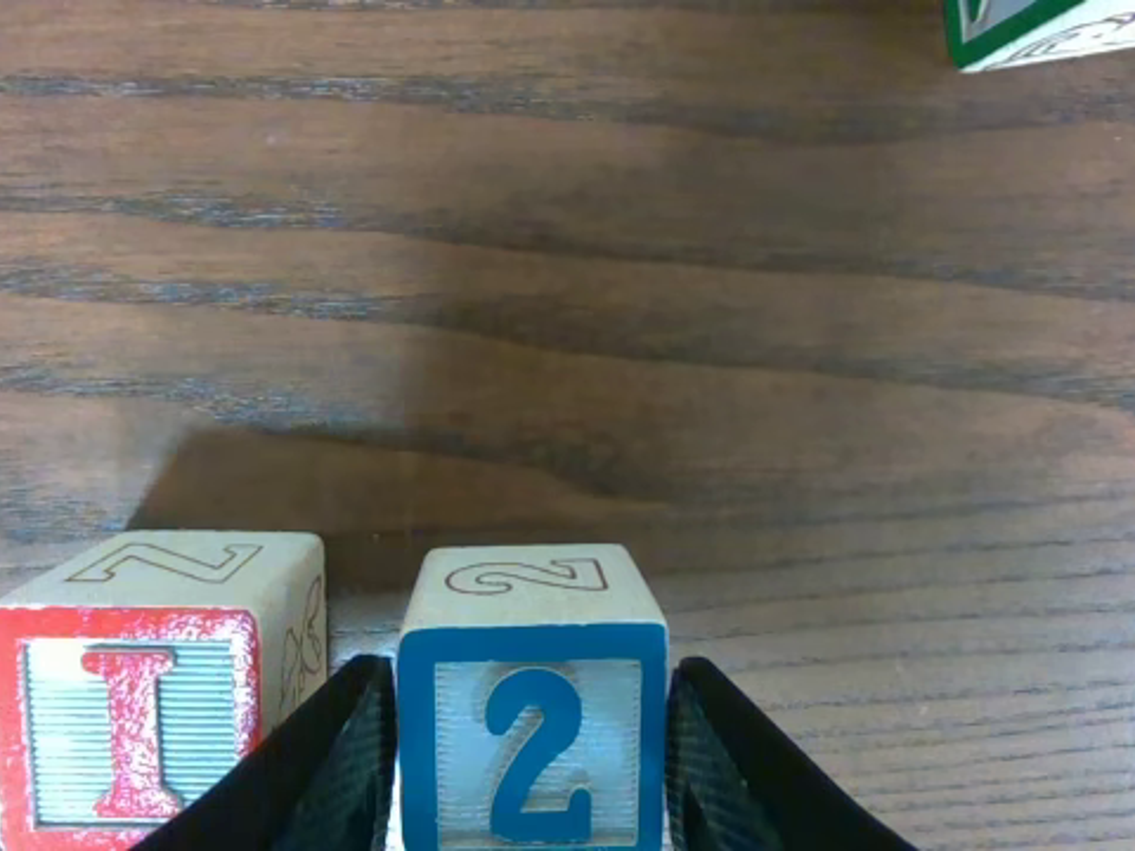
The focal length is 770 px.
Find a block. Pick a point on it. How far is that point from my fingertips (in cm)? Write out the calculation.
Where the fingertips would meet: at (516, 698), depth ≈ 9.5 cm
Block: at (530, 651), depth ≈ 8.3 cm
Ahead = object depth − fingertip depth = 8.3 − 9.5 = -1.2 cm
Right of the fingertips ≈ 0.2 cm
Down from the fingertips ≈ -0.9 cm
Straight-line distance = √(ahead² + right² + down²) = √((-1.2)² + 0.2² + (-0.9)²) = 1.5 cm
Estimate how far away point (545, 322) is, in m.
0.108
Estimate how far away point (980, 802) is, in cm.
11.9
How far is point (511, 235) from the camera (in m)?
0.106
